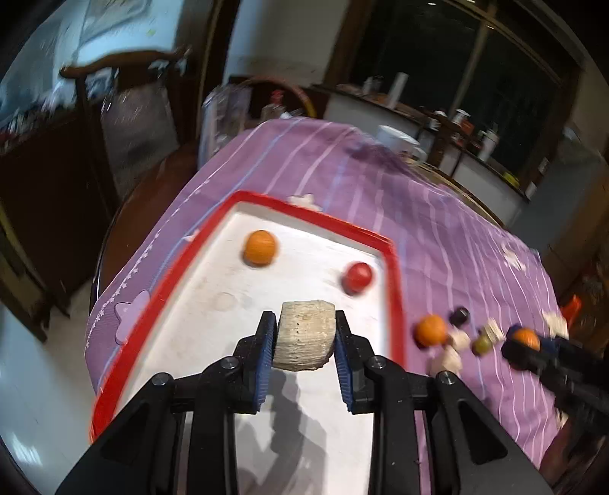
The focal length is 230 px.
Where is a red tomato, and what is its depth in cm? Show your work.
Pixel: (358, 275)
Opposite edges: (347, 269), (365, 287)
Apparent span = √((365 - 347)² + (287 - 269)²) = 25 px
Actual span ≈ 2.6 cm
Distance from the camera = focal length × actual span / apparent span = 230 × 2.6 / 25 = 23.9 cm
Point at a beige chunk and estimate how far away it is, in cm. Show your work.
Pixel: (307, 323)
Opposite edges: (278, 331), (333, 339)
Apparent span = √((333 - 278)² + (339 - 331)²) = 56 px
Actual span ≈ 2.5 cm
Distance from the camera = focal length × actual span / apparent span = 230 × 2.5 / 56 = 10.3 cm
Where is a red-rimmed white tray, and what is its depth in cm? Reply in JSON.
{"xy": [210, 301], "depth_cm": 19.5}
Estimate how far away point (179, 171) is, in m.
0.384
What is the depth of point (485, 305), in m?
0.286
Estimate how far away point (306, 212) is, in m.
0.275
